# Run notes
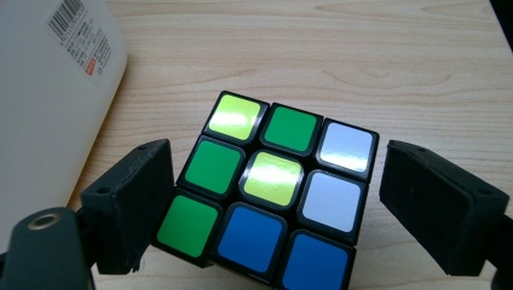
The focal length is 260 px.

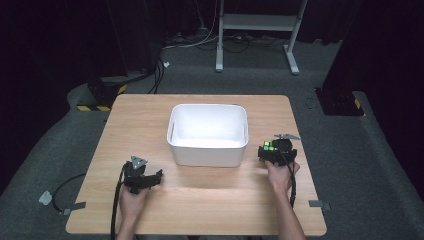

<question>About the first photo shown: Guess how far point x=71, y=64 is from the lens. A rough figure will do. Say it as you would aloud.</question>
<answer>thirteen centimetres</answer>
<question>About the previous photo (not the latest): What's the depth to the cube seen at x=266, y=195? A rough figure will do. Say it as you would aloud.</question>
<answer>eight centimetres</answer>
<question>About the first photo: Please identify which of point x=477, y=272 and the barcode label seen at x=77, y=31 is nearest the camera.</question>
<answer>point x=477, y=272</answer>
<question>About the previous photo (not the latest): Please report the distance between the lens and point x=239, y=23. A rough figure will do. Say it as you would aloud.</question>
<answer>twenty centimetres</answer>
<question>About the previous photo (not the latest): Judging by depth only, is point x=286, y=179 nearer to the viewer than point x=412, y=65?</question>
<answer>yes</answer>
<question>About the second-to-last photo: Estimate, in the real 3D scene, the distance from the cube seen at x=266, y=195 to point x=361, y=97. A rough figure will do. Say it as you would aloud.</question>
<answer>eleven centimetres</answer>
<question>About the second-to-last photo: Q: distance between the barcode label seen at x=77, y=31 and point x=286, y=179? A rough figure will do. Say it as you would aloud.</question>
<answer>thirteen centimetres</answer>
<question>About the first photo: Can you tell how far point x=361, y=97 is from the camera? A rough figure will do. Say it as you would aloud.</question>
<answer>sixteen centimetres</answer>
